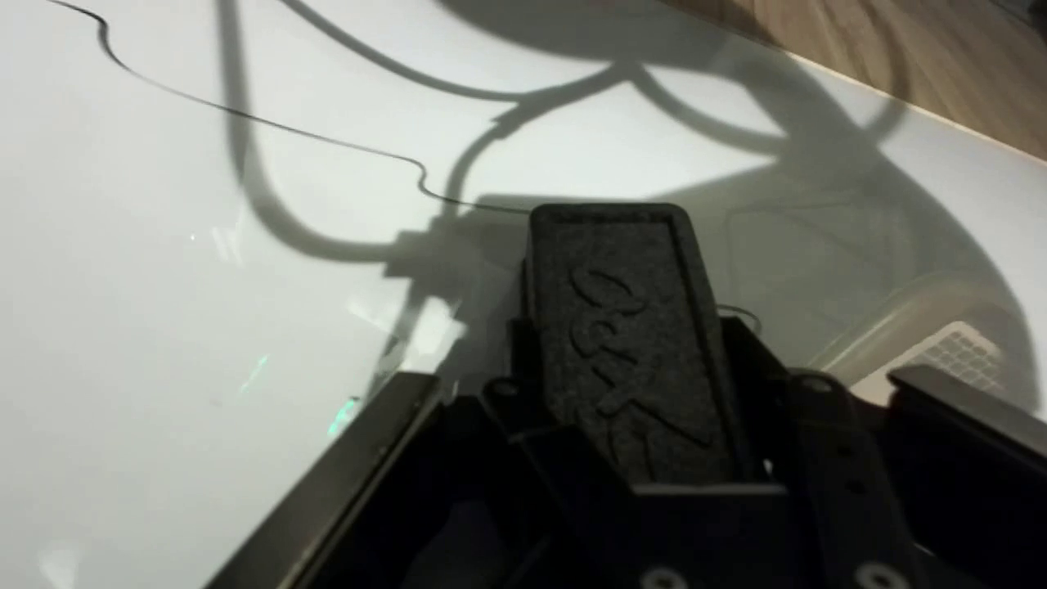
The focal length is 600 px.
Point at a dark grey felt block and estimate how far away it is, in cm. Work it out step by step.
Position in the image: (626, 327)
Opposite edges: (541, 376), (720, 323)
Span in pixels = √((720 − 541)² + (376 − 323)²) = 187 px
Actual span ≈ 4.8 cm
Depth = focal length × actual span / span in pixels = 600 × 4.8 / 187 = 15.4 cm
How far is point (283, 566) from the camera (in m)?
0.078
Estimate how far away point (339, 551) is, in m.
0.081
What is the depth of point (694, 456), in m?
0.130
